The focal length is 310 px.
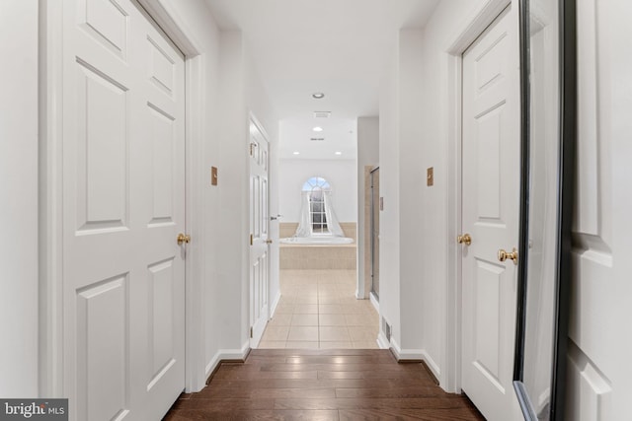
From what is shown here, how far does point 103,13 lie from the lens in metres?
1.07

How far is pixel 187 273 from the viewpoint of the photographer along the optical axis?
5.54ft

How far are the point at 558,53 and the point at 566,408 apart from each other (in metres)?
0.76

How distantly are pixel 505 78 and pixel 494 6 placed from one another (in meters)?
0.32

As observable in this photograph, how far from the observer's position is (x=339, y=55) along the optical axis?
2.44m

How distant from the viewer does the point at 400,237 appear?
6.77 ft

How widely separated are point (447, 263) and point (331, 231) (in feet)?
19.5

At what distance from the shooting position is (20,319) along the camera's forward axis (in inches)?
29.5

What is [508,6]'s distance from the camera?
4.36 ft

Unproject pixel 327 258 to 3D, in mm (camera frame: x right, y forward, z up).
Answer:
(218, 5934, -931)

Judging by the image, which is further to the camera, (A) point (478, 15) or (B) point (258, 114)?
(B) point (258, 114)

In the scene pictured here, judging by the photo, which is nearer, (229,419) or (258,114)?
(229,419)

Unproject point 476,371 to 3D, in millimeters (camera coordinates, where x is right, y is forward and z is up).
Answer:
(816, 1568, -818)

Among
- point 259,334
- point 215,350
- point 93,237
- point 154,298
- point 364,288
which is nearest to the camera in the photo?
point 93,237

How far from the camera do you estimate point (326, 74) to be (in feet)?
9.06

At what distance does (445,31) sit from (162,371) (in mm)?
2329

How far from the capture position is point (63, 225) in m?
0.89

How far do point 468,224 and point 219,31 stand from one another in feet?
6.53

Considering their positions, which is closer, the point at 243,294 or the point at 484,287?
the point at 484,287

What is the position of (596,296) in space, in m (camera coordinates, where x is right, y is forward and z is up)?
(0.53, 0.58, -0.16)

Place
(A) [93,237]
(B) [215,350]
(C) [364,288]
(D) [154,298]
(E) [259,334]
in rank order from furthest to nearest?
(C) [364,288] → (E) [259,334] → (B) [215,350] → (D) [154,298] → (A) [93,237]

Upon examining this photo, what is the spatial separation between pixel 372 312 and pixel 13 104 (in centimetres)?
339

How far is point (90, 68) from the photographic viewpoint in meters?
1.01
